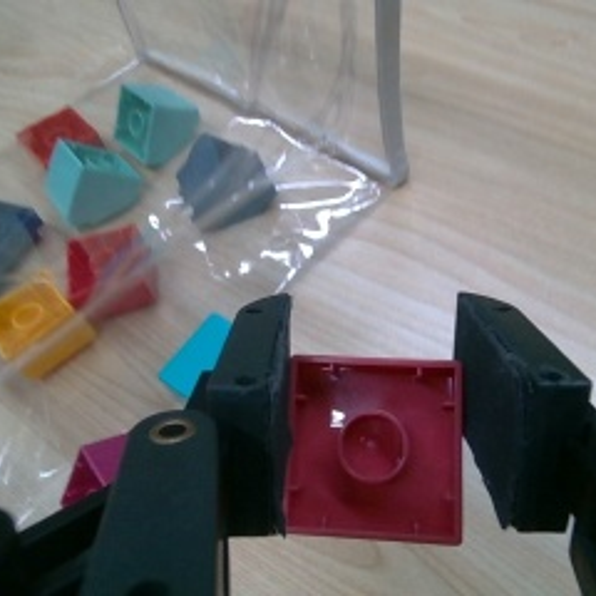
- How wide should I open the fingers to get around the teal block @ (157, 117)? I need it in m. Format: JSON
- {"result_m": 0.044}
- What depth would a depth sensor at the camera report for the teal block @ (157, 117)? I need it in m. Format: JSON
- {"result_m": 0.271}
